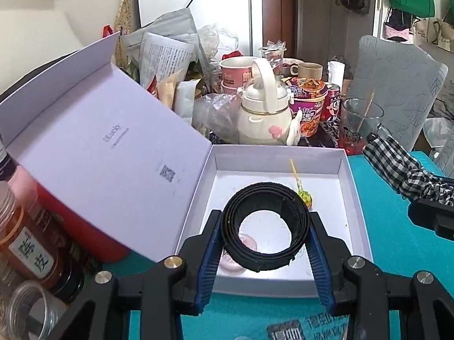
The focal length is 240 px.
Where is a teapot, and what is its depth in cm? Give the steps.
Pixel: (264, 118)
Opposite edges: (269, 63), (269, 144)
Span in pixels = 144 − 63 = 81 px
Physical span ≈ 13.2 cm
Distance from the camera = focal length × physical span ÷ span in pixels = 240 × 13.2 ÷ 81 = 39.1 cm
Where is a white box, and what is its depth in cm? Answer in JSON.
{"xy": [86, 131], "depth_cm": 22.5}
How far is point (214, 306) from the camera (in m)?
0.24
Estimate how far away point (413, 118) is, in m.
0.65
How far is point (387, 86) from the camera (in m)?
0.76
